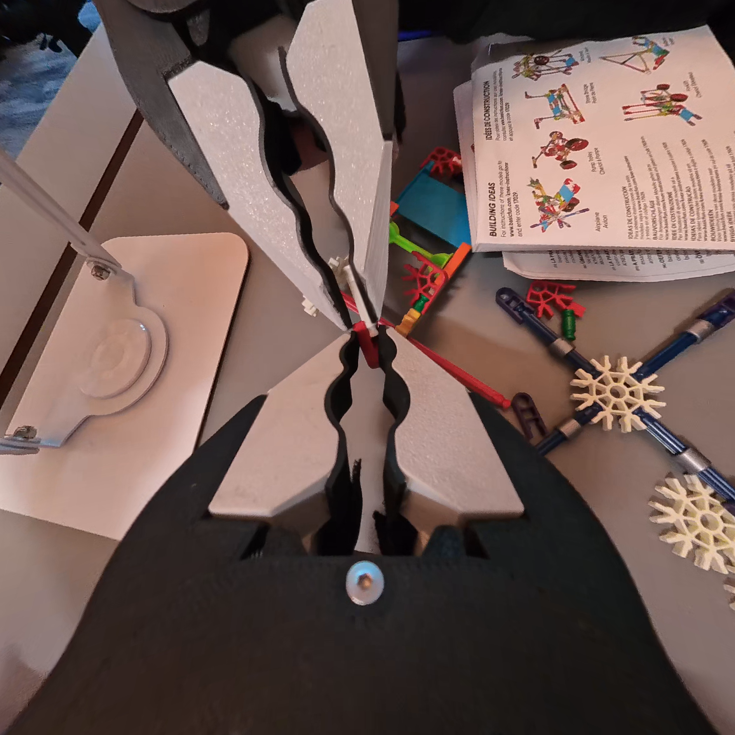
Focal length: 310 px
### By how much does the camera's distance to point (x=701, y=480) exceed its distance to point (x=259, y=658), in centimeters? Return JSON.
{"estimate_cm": 9.7}

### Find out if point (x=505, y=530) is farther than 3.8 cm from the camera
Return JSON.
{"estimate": true}

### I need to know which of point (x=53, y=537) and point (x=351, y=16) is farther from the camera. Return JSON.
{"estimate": "point (x=53, y=537)"}

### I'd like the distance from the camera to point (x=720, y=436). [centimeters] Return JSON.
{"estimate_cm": 14.6}

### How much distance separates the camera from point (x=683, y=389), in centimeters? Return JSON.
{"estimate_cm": 15.5}

